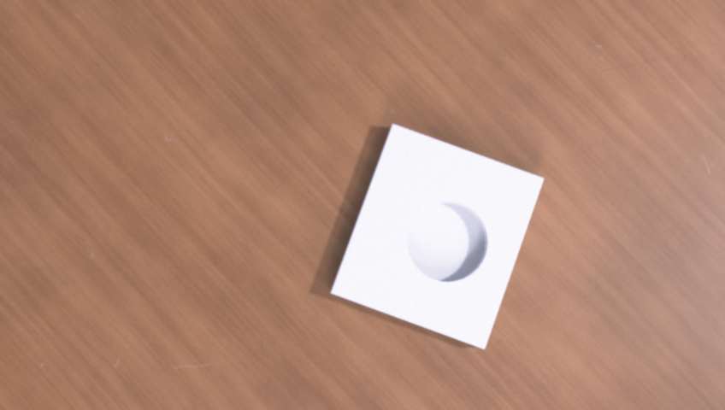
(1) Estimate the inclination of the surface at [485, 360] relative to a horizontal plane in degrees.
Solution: 0
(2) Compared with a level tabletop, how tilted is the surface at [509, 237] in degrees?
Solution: 0
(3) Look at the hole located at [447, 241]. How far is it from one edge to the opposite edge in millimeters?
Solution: 34
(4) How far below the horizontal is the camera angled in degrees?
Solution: 85
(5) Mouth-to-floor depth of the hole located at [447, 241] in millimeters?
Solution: 8
